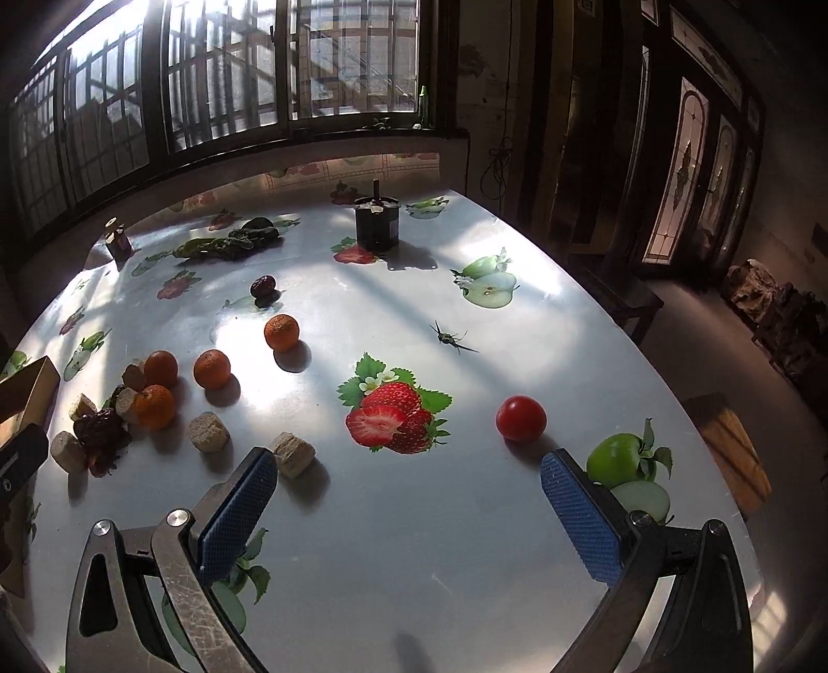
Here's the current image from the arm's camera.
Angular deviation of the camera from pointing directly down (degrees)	49
